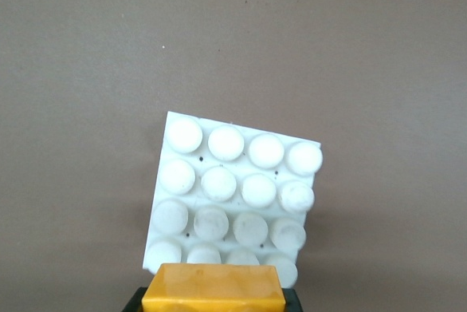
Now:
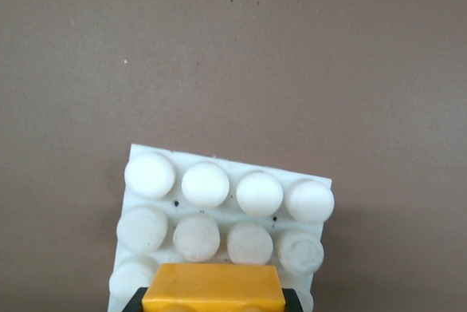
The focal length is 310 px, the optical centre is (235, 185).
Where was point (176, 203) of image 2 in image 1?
[201, 159]
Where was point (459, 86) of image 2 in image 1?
[419, 73]
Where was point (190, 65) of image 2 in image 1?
[213, 51]
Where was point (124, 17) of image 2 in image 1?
[163, 12]
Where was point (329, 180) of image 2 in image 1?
[319, 143]
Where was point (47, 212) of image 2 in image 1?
[99, 165]
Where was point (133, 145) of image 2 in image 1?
[169, 112]
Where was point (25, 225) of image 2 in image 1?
[82, 174]
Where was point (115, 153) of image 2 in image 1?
[154, 119]
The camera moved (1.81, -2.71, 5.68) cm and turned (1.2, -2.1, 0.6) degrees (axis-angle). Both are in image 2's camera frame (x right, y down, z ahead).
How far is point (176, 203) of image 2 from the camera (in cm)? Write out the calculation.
Same point in image 1: (201, 159)
Lens distortion: small
Corrected for the turn = (201, 159) rotated by (-1.2, 2.1, -0.6) degrees = (212, 166)
Shift in y = 166 - 203 = -37 px
Pixels from centre = 166 - 185 = -19 px
Depth = (focal length * move down - pixels from centre * move ahead) / shift = (310 * (-2.71) - (-19) * 5.68) / (-37) = (-840.1 - (-107.92)) / (-37) = -732.18 / (-37) = 19.8 cm
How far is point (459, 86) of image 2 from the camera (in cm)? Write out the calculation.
Same point in image 1: (419, 73)
Lens distortion: small
Corrected for the turn = (419, 73) rotated by (-1.2, 2.1, -0.6) degrees = (432, 76)
Shift in x = 432 - 459 = -27 px
Pixels from centre = 432 - 235 = 197 px
Depth = (focal length * move right - pixels from centre * move ahead) / shift = (310 * 1.81 - 197 * 5.68) / (-27) = (561.1 - 1118.96) / (-27) = -557.86 / (-27) = 20.7 cm
